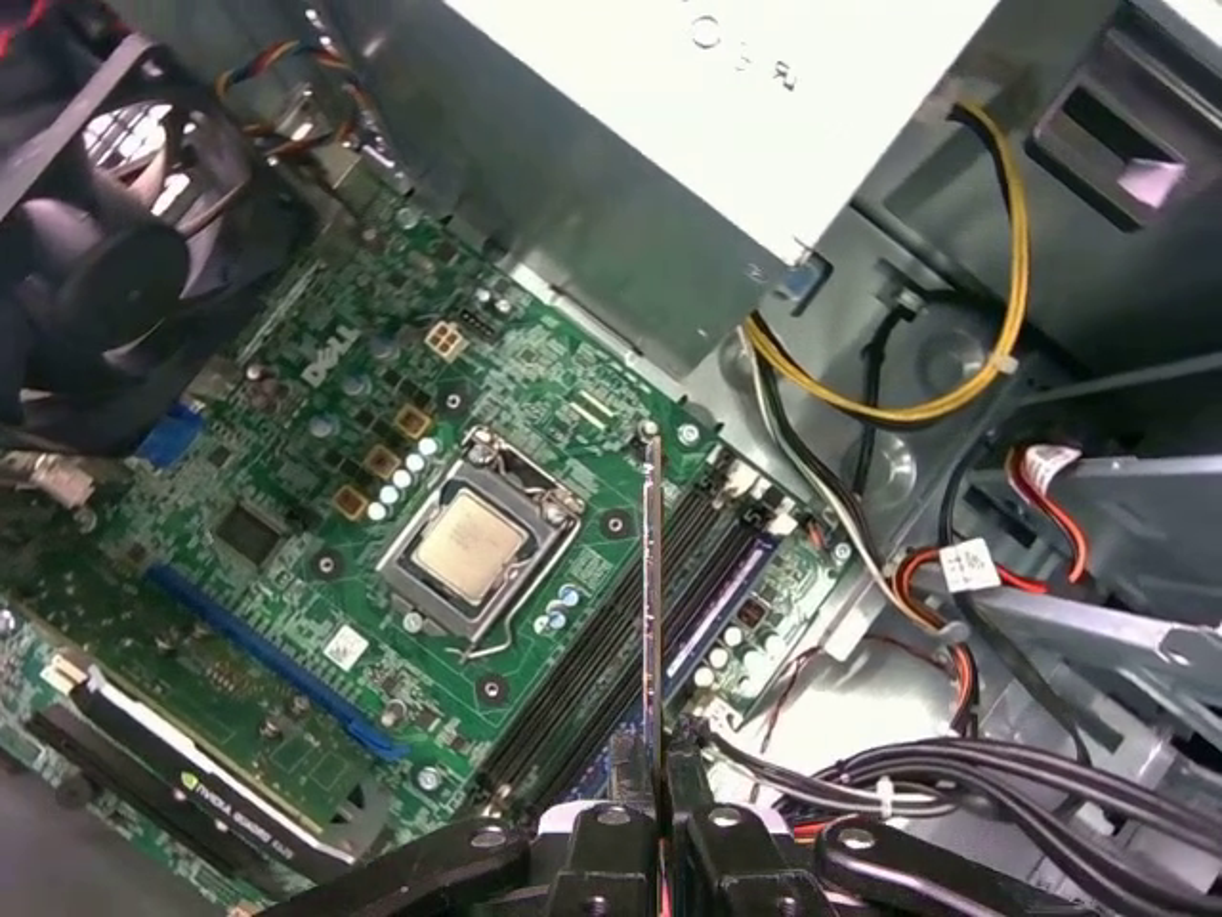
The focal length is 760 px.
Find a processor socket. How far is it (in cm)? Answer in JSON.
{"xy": [468, 558], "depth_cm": 27.2}
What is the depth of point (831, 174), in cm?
14.3
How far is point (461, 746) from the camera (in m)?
0.273
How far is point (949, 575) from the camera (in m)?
0.225
